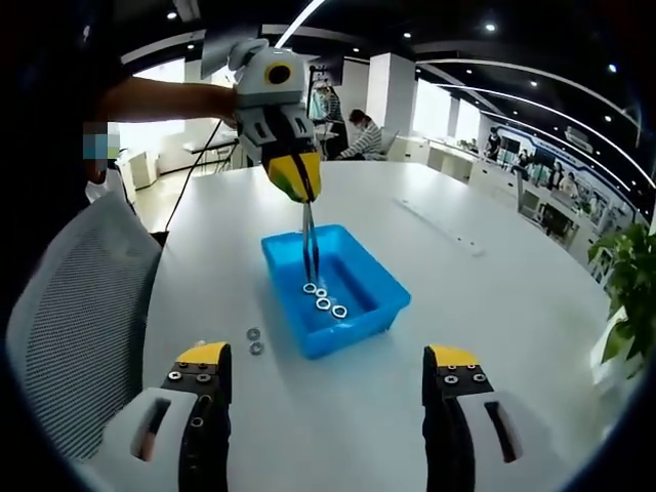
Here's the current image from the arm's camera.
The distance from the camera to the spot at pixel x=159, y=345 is 17.7 cm.
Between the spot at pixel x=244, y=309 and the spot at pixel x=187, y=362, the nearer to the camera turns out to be the spot at pixel x=187, y=362.
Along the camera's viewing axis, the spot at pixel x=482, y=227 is 50.4 cm out.
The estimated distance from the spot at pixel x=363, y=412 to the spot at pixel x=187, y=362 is 15.3 cm.
